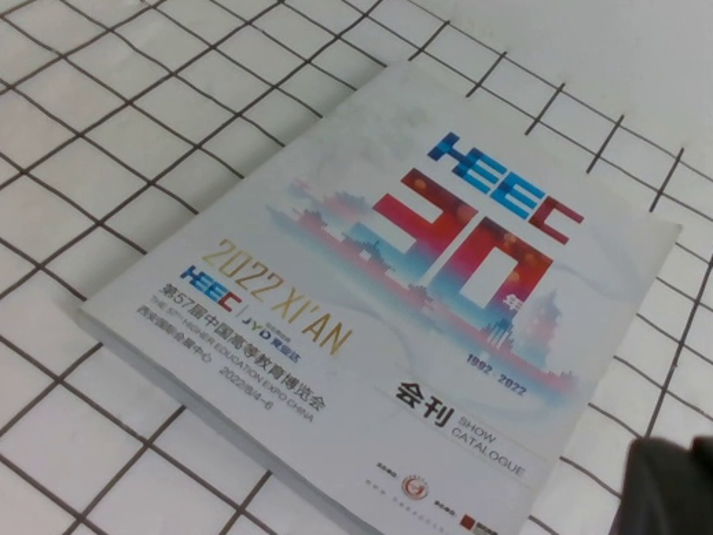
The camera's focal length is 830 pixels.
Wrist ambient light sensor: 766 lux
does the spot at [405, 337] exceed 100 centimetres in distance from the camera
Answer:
No.
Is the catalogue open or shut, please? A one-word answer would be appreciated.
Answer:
Shut
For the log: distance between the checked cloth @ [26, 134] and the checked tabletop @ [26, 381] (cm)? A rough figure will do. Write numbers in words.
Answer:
Fifteen centimetres.
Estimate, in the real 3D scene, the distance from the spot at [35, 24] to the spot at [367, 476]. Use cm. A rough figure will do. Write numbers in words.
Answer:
Thirty-four centimetres.
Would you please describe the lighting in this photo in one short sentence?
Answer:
The scene is brightly lit, with a pale, slightly washed-out look.
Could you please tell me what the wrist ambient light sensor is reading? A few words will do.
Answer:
It reads 766 lux.
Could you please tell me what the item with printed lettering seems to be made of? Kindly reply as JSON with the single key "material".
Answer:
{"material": "paper"}
